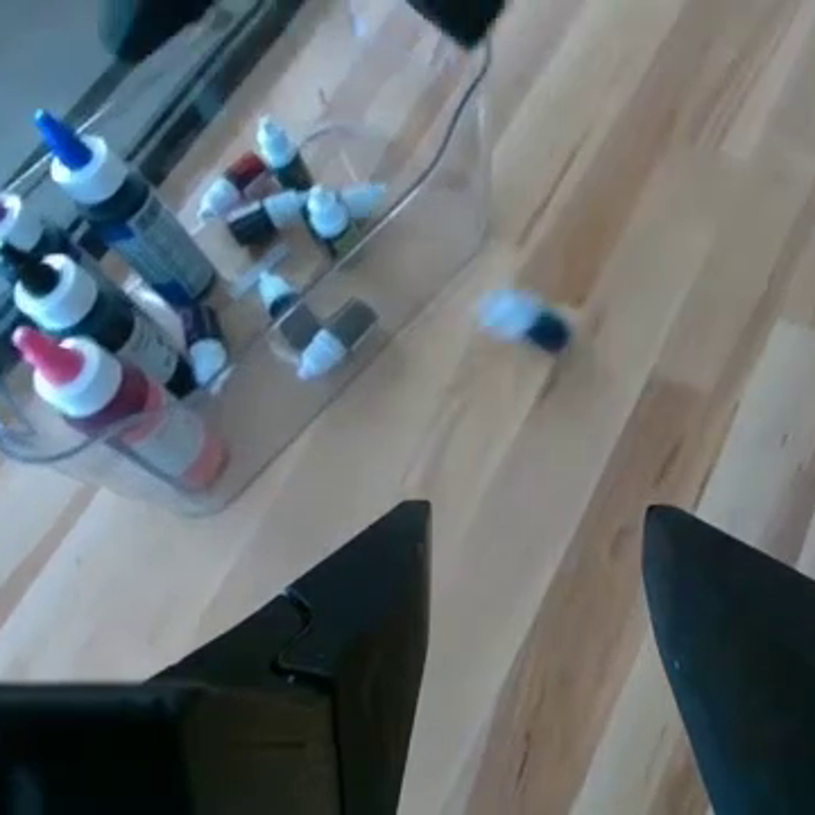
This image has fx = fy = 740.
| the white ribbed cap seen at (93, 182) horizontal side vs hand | Left |
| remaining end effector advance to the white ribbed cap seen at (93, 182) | 9.4 inches |
